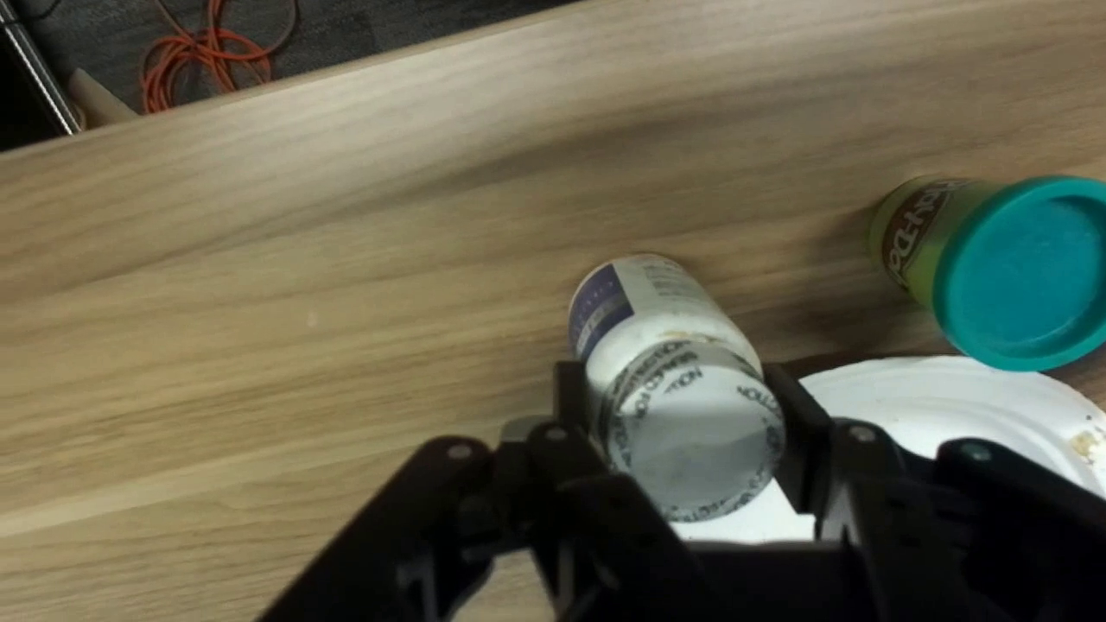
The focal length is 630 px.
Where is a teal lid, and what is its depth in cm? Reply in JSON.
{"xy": [1020, 282], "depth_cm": 16.2}
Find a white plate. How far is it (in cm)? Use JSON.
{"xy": [938, 398], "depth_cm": 21.7}
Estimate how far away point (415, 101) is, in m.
0.19
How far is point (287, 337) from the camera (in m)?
0.22
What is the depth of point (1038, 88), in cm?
19.4
